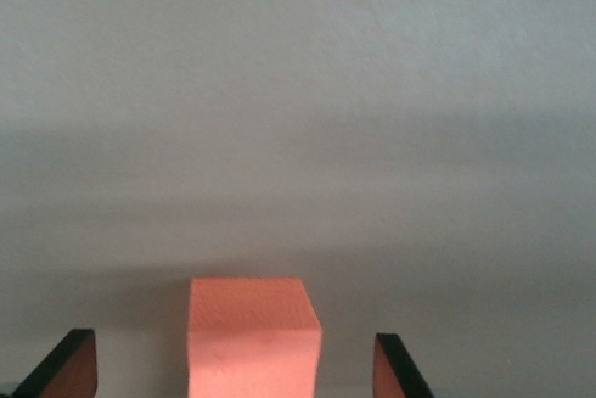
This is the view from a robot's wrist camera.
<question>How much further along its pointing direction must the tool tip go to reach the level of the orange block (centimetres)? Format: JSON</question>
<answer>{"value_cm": 3.8}</answer>
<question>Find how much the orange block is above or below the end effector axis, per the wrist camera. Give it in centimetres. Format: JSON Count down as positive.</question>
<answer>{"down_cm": 2.1}</answer>
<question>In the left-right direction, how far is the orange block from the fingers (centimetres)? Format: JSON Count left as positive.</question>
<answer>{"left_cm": -0.4}</answer>
